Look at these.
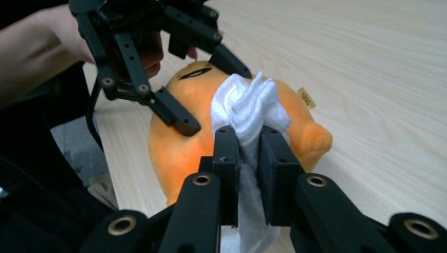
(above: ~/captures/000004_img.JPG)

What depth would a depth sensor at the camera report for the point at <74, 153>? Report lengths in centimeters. 136.4
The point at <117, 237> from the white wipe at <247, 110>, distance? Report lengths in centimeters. 7.2
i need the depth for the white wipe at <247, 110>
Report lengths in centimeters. 10.5
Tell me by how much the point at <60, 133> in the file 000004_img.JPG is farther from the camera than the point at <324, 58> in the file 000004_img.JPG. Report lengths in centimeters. 126.0
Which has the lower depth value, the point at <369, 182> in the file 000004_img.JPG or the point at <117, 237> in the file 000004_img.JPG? point at <117, 237> in the file 000004_img.JPG
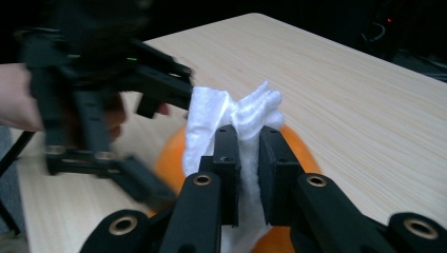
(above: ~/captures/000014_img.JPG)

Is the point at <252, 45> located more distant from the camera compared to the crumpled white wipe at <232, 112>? Yes.
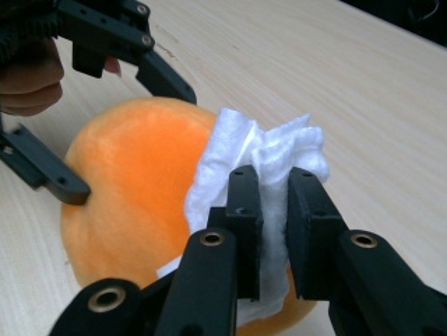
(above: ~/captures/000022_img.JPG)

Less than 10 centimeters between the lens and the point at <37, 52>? No.
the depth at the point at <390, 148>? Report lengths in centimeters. 28.7
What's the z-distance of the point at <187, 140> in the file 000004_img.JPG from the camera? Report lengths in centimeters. 14.3
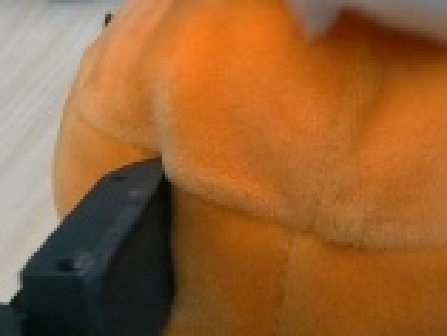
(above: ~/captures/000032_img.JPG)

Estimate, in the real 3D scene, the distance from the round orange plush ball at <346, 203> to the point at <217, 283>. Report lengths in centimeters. 2.1
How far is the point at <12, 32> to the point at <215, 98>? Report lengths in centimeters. 26.5
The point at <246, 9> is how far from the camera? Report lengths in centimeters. 8.3
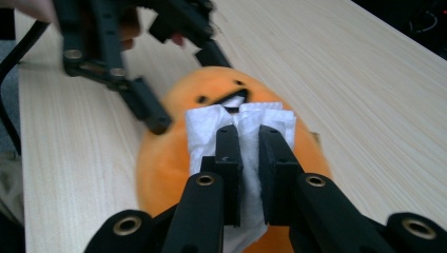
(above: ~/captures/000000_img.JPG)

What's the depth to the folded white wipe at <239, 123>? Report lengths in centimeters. 10.7
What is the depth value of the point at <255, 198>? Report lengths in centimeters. 8.9
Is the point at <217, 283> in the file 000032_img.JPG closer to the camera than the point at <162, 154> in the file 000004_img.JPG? Yes.
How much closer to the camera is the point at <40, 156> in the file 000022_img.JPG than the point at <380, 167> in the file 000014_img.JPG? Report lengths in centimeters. 13.3
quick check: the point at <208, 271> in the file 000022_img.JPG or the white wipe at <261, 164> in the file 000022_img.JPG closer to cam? point at <208, 271> in the file 000022_img.JPG
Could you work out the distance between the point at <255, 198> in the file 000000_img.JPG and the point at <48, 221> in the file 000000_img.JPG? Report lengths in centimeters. 17.2
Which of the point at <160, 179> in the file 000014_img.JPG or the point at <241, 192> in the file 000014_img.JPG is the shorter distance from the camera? point at <241, 192> in the file 000014_img.JPG
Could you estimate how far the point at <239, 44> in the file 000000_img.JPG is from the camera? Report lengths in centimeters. 34.0
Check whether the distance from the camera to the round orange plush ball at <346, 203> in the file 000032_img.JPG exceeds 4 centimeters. Yes.
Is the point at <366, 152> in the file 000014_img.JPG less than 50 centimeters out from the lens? Yes.
